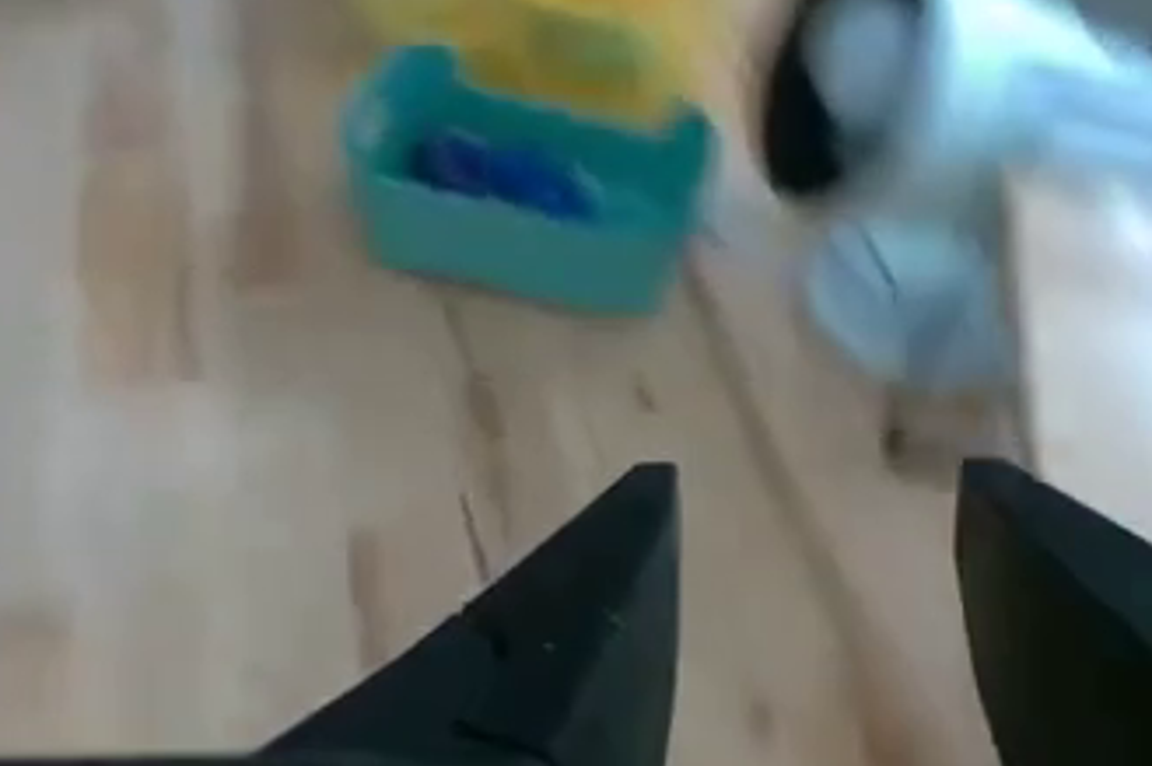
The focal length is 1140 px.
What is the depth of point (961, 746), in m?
0.407
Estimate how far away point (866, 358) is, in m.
0.520
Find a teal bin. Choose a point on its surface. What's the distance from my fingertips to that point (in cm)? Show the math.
Where the fingertips would meet: pixel (841, 528), depth ≈ 10.9 cm
Teal bin: pixel (593, 267), depth ≈ 48.6 cm
Ahead = object depth - fingertip depth = 48.6 - 10.9 = 37.7 cm
Right of the fingertips ≈ -6.9 cm
Down from the fingertips ≈ -4.7 cm
Total distance = sqrt(ahead^2 + right^2 + down^2) = sqrt(37.7^2 + (-6.9)^2 + (-4.7)^2) = 38.6 cm
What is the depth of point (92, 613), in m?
0.376
